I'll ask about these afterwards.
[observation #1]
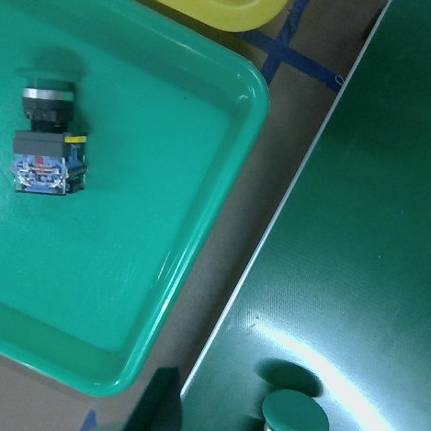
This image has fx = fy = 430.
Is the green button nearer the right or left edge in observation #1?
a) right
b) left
a) right
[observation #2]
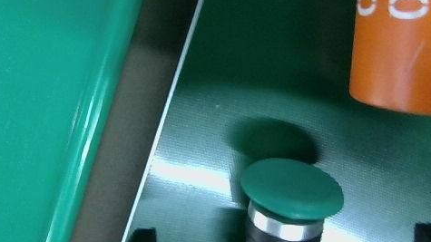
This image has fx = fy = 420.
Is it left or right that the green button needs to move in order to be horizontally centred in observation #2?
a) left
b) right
a) left
